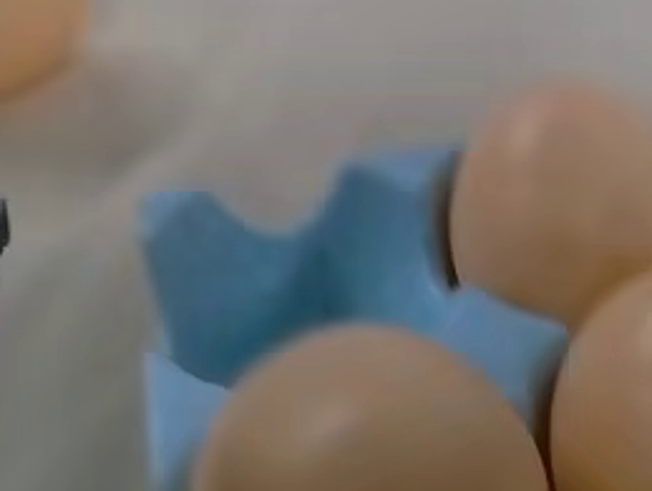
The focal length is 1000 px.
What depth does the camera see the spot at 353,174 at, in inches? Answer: 7.4 inches
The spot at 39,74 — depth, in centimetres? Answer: 24.7 centimetres
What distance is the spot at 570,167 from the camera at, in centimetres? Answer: 17.0 centimetres
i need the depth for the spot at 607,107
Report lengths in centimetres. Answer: 17.5 centimetres
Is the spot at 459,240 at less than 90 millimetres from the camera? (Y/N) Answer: N
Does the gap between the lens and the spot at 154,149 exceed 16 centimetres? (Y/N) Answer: Y
